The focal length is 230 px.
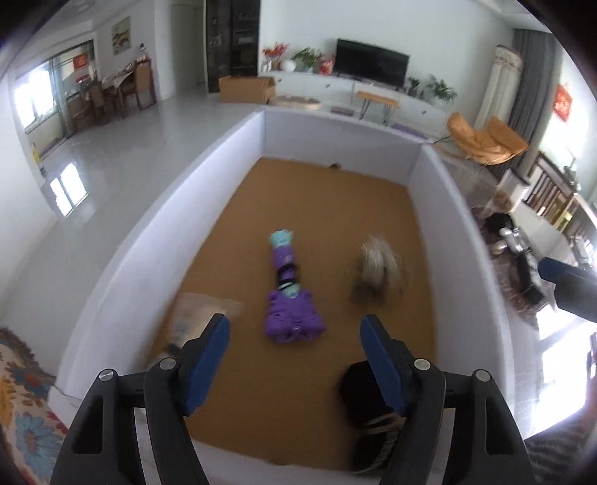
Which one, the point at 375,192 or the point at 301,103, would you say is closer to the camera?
the point at 375,192

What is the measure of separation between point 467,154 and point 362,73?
163.7 centimetres

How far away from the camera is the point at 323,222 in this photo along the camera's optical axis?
30.6 cm

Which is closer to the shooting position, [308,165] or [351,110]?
[308,165]

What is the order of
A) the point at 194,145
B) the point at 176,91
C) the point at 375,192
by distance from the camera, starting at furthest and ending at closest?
the point at 176,91
the point at 194,145
the point at 375,192

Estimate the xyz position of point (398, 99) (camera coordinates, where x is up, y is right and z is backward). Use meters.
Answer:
(1.899, 1.254, -2.043)

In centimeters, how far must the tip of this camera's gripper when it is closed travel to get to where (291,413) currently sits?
10.6

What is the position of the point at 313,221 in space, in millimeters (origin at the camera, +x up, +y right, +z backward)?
(51, 28, -307)

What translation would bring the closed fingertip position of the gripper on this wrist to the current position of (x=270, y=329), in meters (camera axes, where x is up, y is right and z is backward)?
(-0.027, -0.020, -0.063)

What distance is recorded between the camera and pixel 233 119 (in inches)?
80.11

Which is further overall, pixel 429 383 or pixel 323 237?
pixel 323 237

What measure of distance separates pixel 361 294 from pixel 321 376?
0.325ft

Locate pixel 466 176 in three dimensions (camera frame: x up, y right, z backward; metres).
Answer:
(0.248, 0.521, -0.514)

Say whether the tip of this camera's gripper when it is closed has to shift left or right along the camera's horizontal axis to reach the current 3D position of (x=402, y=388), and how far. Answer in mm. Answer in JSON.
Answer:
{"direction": "right", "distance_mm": 37}

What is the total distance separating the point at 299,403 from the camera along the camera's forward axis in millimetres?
172

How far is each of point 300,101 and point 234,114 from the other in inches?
31.58

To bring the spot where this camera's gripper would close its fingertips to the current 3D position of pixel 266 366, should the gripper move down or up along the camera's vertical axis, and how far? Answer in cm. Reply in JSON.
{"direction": "down", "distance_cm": 6.3}

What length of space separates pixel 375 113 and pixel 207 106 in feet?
7.00

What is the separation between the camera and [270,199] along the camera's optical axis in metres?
0.33

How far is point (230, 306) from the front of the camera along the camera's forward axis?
0.732 ft

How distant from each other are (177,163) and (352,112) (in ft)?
6.69

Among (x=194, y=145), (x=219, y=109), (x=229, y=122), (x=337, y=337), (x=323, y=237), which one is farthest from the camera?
(x=219, y=109)

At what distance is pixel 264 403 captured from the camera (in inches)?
6.72

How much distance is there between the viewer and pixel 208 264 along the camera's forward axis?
24.9 centimetres

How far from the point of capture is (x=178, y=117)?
2170 mm

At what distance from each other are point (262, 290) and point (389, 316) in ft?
0.46

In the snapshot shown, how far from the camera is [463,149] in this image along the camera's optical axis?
1463 millimetres
